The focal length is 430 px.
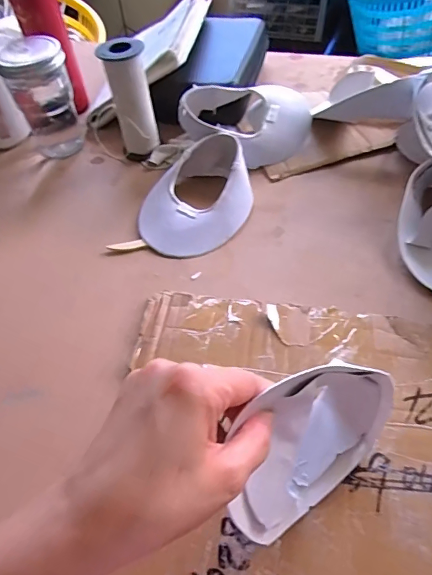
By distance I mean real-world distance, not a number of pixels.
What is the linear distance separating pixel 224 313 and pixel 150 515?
270 millimetres

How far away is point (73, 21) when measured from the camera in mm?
1396

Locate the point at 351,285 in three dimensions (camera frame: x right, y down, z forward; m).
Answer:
(0.144, -0.002, 0.457)

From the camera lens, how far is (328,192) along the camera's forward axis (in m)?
0.54

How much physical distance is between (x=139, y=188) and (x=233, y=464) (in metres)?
0.45

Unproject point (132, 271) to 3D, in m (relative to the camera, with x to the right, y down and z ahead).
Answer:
(-0.095, -0.018, 0.490)

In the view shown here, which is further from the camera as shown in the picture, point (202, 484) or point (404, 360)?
point (404, 360)

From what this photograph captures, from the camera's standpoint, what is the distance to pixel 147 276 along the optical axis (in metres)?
0.48

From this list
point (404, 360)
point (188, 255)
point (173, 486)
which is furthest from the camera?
point (188, 255)

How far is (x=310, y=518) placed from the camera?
31.6 centimetres

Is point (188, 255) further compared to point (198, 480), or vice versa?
point (188, 255)

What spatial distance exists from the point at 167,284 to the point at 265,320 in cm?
11.9

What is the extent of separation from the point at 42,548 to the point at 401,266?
413mm

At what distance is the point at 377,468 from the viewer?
0.33 metres

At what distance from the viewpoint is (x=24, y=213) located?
1.844 feet

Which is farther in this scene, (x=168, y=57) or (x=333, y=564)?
(x=168, y=57)

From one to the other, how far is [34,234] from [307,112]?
399 mm

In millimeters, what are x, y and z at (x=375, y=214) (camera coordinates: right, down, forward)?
(189, -86, 509)

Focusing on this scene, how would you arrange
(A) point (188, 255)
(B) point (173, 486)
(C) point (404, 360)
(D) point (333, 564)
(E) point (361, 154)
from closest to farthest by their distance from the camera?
(B) point (173, 486), (D) point (333, 564), (C) point (404, 360), (A) point (188, 255), (E) point (361, 154)

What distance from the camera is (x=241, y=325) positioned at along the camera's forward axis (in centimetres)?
42.3

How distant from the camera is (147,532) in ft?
0.57

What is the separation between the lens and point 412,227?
1.522 feet

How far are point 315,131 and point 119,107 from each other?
0.27m
